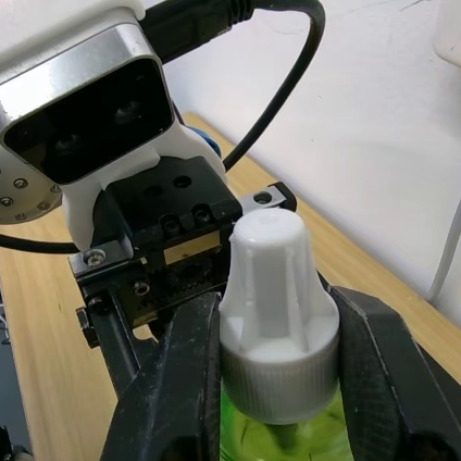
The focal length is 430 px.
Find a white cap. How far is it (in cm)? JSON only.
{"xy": [278, 315], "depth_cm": 8.2}
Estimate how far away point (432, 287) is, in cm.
32.5
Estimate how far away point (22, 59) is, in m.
0.090
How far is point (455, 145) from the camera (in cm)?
25.8
